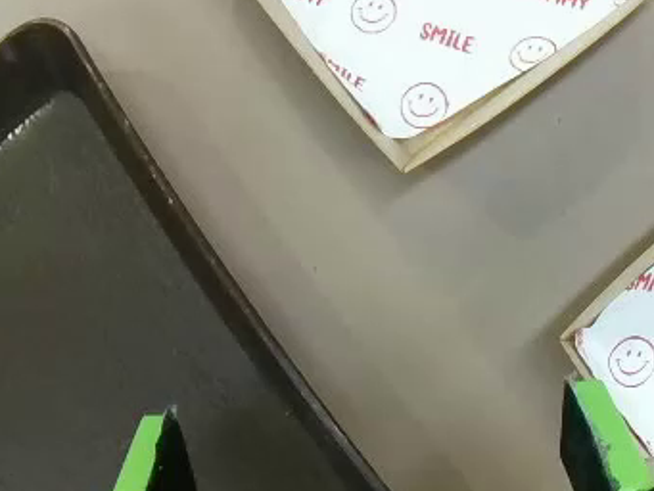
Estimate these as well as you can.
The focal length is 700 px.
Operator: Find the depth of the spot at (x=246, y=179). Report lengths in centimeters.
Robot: Roughly 26.4 cm
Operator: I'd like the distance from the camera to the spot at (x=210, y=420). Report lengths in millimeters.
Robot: Roughly 254 mm
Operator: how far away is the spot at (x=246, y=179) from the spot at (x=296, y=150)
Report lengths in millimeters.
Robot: Roughly 22 mm
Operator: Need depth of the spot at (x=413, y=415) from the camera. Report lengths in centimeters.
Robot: Roughly 24.6 cm
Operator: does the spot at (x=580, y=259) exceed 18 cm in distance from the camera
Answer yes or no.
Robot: Yes
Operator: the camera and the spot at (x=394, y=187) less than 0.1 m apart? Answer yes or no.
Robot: No
